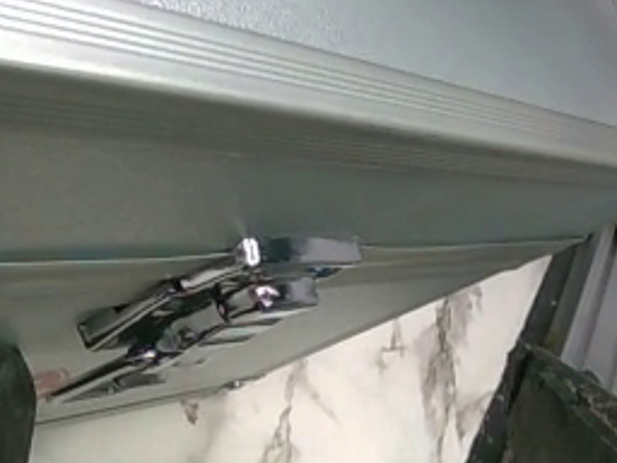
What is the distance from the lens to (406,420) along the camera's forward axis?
382 millimetres

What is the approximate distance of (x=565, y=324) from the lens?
21.81 inches

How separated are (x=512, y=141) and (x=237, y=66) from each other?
0.191 ft

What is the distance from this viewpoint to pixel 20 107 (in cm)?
7.4

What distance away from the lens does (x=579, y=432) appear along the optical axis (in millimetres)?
113

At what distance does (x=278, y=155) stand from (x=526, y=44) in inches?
2.74

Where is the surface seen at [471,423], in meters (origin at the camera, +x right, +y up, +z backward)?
(0.073, -0.086, -0.421)

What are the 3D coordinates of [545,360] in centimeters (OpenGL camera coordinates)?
(3.4, -1.9, -13.6)

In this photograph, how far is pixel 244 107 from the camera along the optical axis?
8.9cm

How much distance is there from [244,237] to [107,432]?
156 mm

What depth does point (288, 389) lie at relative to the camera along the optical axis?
1.091 feet

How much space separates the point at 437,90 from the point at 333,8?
2.0 centimetres

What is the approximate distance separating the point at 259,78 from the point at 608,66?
11.6 cm

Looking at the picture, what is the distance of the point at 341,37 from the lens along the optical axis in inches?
4.27

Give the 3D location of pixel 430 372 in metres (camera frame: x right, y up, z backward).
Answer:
(0.053, -0.062, -0.411)

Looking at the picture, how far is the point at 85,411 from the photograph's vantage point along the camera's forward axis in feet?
0.830

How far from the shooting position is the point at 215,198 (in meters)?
0.109
